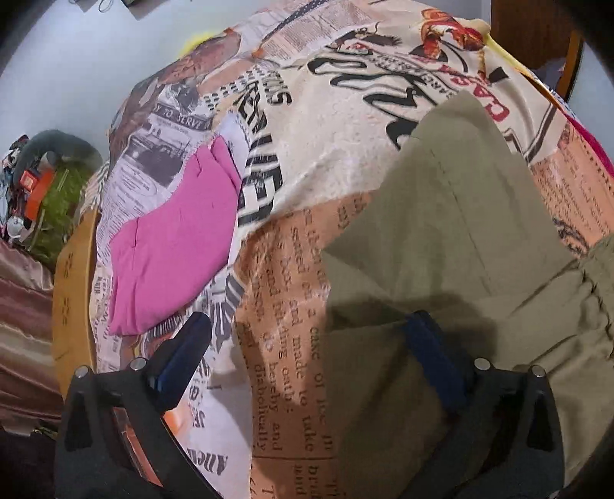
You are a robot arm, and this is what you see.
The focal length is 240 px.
Prompt: What is the distance between the camera and point (135, 175)? A rough figure will do.
Response: Roughly 0.31 metres from the viewpoint.

Prompt: Nearer to camera: point (297, 391), or point (340, 158)?
Response: Closer: point (297, 391)

Prompt: From the camera, how far is point (424, 361)? A rough figure will do.
Response: I'd say 0.08 metres.

